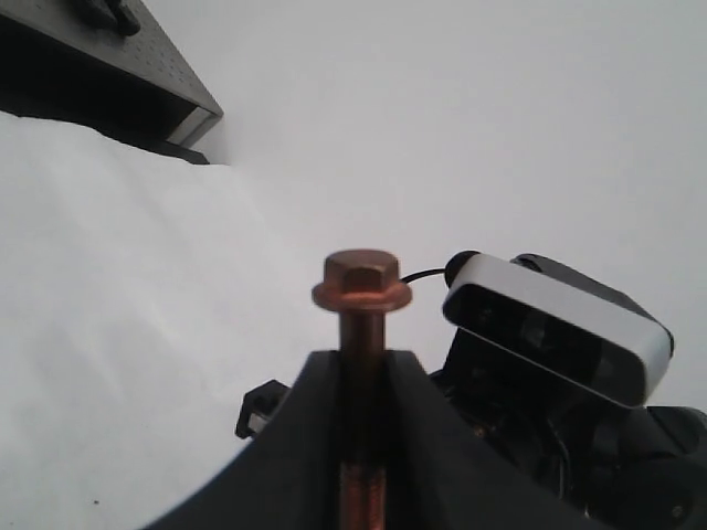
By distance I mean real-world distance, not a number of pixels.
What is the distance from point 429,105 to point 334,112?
0.141m

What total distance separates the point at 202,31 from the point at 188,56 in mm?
46

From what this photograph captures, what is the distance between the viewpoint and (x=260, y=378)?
0.526m

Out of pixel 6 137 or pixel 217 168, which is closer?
pixel 6 137

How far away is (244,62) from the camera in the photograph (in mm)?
851

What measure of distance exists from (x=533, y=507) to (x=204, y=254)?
573 mm

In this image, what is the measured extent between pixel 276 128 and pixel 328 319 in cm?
30.2

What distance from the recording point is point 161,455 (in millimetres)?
364

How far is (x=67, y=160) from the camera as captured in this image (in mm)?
509

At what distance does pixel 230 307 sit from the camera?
57.2cm

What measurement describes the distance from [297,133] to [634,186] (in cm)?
46.7

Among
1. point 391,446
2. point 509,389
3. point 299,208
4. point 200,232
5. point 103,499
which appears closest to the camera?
point 391,446

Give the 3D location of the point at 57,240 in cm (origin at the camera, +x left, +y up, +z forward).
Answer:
(22.8, 0.1, 42.4)

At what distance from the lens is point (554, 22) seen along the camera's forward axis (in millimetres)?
712

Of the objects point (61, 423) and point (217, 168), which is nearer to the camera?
point (61, 423)

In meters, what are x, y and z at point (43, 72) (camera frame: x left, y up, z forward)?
(0.313, 0.171, 0.555)

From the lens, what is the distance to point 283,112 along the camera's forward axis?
831 millimetres

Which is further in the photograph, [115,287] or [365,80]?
[365,80]

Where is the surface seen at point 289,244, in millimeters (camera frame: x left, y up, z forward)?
(98, -5, 829)

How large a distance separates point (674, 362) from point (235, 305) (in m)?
0.534

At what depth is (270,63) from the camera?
2.748ft

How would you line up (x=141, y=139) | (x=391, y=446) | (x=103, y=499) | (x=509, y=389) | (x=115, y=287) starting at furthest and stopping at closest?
(x=141, y=139) > (x=115, y=287) > (x=103, y=499) > (x=509, y=389) > (x=391, y=446)

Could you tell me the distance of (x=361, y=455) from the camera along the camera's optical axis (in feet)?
0.347
